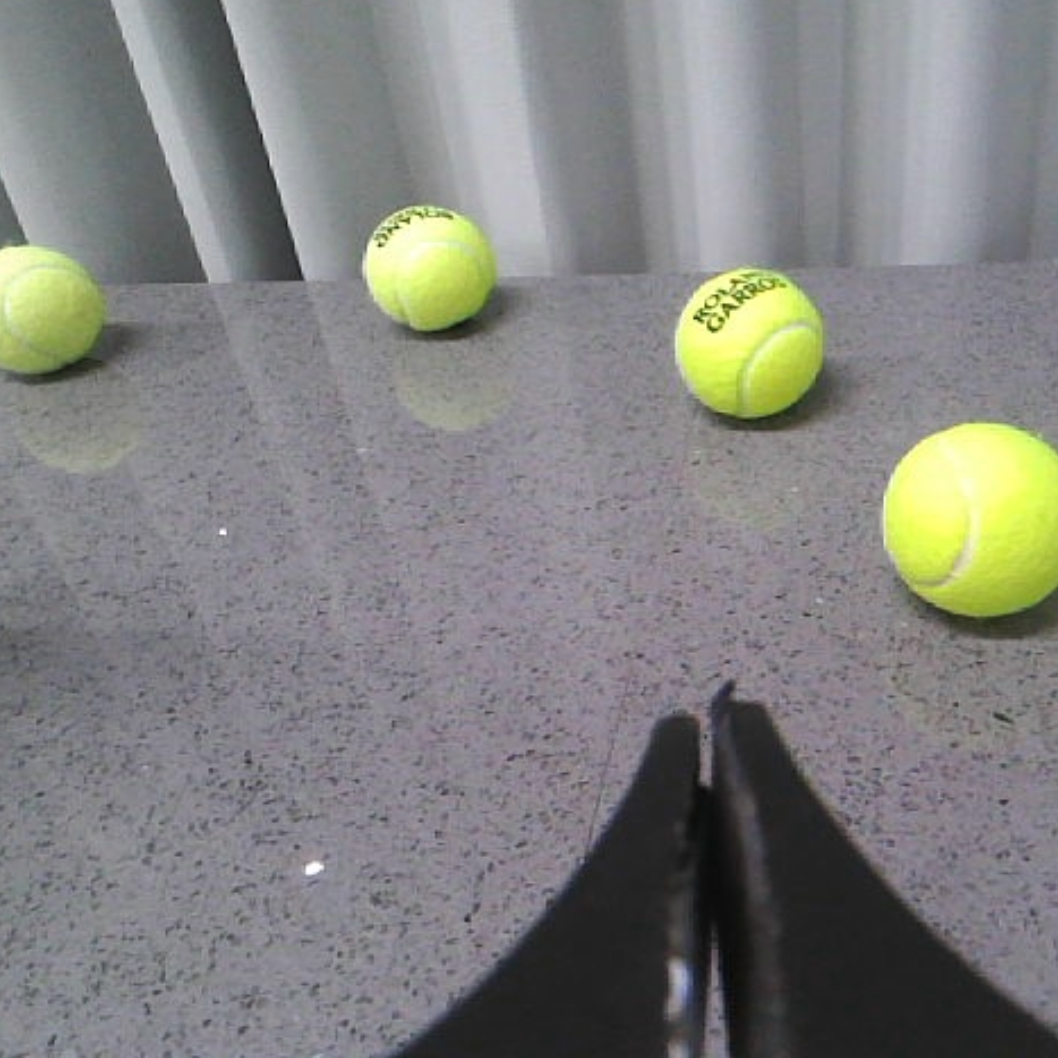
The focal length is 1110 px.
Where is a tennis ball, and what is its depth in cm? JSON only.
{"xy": [984, 513], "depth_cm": 35.7}
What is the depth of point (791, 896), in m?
0.078
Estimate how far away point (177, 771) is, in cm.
36.3
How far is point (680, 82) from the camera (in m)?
0.625
